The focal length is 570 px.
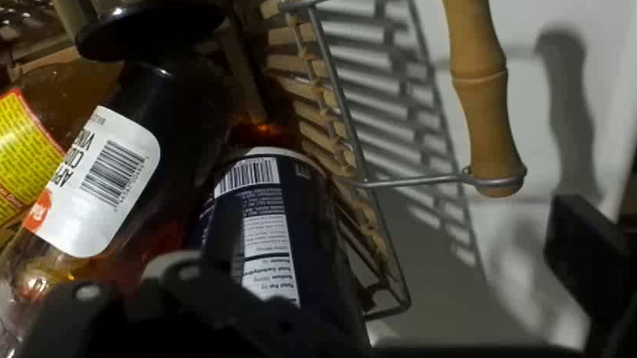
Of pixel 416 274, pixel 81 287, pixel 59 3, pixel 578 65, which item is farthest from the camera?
pixel 416 274

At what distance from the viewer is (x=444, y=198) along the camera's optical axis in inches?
15.99

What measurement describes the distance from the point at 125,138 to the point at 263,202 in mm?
72

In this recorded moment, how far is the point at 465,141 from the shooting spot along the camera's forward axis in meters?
0.381

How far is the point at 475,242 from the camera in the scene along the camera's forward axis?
42.5cm

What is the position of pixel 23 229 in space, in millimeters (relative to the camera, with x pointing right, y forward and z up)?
(-134, 253, -23)

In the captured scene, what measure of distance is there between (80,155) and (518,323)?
361mm

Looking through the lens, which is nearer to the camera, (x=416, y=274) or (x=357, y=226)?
(x=357, y=226)

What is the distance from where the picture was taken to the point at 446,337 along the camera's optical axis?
477 mm

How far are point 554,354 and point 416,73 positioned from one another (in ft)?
0.917

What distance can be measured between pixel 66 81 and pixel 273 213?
0.137 meters

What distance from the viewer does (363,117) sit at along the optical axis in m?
0.378

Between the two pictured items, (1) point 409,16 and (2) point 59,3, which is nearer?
(2) point 59,3

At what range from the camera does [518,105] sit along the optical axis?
371 millimetres

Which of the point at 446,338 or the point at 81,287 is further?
the point at 446,338

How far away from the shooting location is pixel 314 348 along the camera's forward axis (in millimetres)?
88

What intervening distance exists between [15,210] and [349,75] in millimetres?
210

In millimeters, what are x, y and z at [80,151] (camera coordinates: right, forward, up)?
(-109, 256, 13)

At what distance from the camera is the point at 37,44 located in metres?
0.340

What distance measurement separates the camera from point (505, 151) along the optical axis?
0.772 feet

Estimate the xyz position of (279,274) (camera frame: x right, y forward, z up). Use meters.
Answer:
(-0.017, 0.245, -0.041)

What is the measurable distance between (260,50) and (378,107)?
0.302 ft

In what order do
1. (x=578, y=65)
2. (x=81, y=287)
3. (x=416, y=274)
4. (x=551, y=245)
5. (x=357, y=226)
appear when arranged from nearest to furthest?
(x=81, y=287) → (x=551, y=245) → (x=357, y=226) → (x=578, y=65) → (x=416, y=274)
